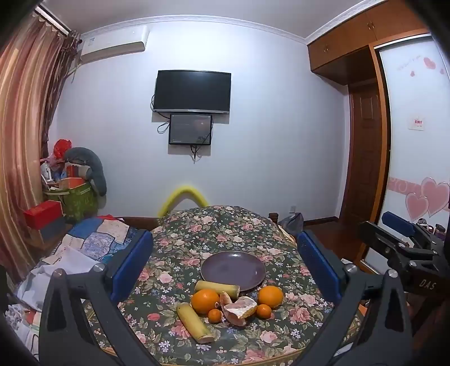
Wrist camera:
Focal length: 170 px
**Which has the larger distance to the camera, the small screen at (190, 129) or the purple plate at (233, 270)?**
Farther: the small screen

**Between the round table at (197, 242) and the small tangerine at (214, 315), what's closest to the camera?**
The nearer one is the small tangerine.

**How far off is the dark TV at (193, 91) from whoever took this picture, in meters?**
It's roughly 1.462 m from the lens.

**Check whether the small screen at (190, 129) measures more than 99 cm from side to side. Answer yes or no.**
No.

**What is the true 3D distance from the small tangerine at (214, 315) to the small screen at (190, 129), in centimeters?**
Looks like 148.4 cm.

